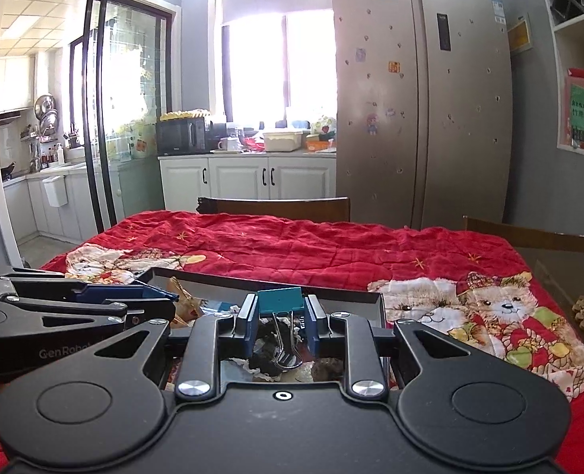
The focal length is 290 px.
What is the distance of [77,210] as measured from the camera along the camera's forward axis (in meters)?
2.267

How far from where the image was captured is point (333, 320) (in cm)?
10.1

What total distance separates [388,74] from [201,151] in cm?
137.2

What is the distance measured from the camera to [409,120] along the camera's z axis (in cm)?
124.4

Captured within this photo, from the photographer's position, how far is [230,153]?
193.1 cm

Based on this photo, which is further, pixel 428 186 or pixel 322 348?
pixel 428 186

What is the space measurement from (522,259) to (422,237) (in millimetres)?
224

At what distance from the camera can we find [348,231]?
0.611 metres

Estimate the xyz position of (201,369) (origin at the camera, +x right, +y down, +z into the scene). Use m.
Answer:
(-0.021, 0.031, 0.062)

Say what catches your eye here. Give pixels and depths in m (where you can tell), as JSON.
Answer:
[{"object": "red quilt", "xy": [324, 241], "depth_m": 0.573}, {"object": "shallow black box", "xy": [363, 295], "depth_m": 0.345}, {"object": "teal binder clip", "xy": [279, 300], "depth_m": 0.143}, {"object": "wire handles", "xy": [286, 343]}]

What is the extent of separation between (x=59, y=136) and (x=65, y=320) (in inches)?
166.16

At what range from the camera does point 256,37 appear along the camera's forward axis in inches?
79.14

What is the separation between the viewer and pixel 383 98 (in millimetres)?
1239

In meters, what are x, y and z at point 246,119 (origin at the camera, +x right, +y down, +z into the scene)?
(-0.372, -0.961, 2.279)

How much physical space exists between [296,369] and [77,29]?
3.981m

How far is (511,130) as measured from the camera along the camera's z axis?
110.8 cm

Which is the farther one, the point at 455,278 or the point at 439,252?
the point at 439,252

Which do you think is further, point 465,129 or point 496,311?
point 465,129
